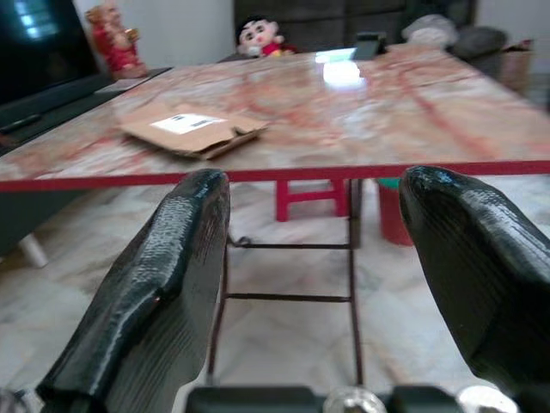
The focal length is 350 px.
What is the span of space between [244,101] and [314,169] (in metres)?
0.347

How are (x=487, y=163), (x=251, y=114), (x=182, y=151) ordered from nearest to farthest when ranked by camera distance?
1. (x=487, y=163)
2. (x=182, y=151)
3. (x=251, y=114)

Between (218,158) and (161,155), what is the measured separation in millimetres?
92

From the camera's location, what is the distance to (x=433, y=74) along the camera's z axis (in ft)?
2.267

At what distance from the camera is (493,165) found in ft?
1.164

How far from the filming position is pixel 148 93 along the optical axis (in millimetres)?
877

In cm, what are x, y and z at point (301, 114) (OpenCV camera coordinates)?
(4.5, -14.2, 56.7)

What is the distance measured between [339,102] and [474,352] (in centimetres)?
56.5

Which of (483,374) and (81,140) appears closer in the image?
(483,374)

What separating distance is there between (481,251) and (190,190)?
0.058m

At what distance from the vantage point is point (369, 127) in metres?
0.479

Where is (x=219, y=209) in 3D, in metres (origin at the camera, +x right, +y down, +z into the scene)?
(-0.013, 0.002, 0.085)

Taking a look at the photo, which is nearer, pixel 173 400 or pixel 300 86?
pixel 173 400

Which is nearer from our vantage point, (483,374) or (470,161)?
(483,374)

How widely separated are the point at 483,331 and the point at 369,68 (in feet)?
2.712

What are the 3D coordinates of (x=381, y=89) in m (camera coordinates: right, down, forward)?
(0.197, -0.205, 0.639)

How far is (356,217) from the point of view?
90.9 cm

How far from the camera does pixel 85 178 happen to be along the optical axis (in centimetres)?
44.8

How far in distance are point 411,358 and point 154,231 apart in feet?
3.288

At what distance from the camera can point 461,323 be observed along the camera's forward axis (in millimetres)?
72

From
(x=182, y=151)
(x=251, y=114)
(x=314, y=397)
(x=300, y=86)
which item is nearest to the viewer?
(x=314, y=397)

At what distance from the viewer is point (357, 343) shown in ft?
2.834

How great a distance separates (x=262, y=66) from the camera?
3.192ft
